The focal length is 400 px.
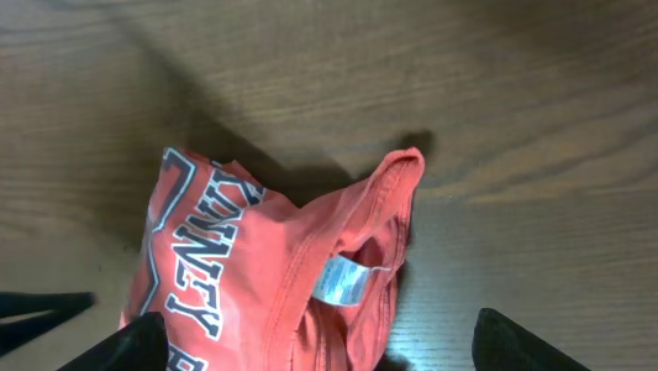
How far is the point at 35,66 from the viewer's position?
407 mm

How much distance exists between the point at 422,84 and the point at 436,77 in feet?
0.034

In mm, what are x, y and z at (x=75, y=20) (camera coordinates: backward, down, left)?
(-391, -164, 251)

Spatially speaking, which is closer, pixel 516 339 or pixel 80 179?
pixel 516 339

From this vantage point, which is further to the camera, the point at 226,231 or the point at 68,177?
the point at 68,177

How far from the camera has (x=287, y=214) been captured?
0.284m

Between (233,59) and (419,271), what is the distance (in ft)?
0.748

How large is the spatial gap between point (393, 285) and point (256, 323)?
10.1 cm

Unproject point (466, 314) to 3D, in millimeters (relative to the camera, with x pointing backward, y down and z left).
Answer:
(-282, 91, -96)

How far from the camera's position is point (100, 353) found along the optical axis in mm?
70

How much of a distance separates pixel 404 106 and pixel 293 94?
3.50 inches

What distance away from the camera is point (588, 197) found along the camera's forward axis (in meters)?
0.262

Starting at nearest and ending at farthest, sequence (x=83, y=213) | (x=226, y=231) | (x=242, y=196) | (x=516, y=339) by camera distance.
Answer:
1. (x=516, y=339)
2. (x=226, y=231)
3. (x=242, y=196)
4. (x=83, y=213)

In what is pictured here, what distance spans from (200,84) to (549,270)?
30.7 cm

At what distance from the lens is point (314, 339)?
0.256m

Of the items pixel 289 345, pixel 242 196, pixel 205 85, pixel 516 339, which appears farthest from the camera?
pixel 205 85

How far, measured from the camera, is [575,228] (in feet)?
0.867

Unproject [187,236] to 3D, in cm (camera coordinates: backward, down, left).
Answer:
(-27.4, 3.6, 9.9)

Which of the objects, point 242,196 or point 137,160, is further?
point 137,160

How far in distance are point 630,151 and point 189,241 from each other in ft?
0.959

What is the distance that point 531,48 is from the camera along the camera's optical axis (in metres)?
0.274

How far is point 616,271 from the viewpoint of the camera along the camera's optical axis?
0.842 ft

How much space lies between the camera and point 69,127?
39.2cm
